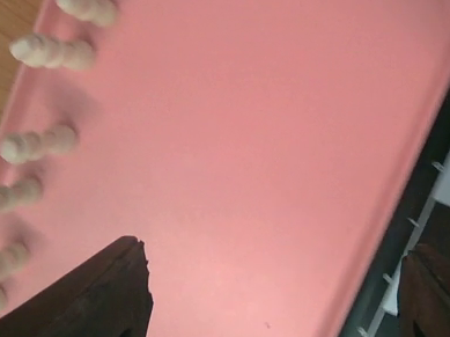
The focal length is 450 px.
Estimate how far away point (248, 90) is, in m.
0.25
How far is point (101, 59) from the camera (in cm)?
26.3
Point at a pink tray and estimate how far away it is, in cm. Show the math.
Position in the image: (252, 111)
Edges: (20, 70), (394, 207)
Span in pixels = √((394 − 20)² + (207 − 70)²) = 398 px
True span ≈ 22.2 cm
Distance = focal length × true span ÷ span in pixels = 450 × 22.2 ÷ 398 = 25.1 cm
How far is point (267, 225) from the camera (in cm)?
25.3
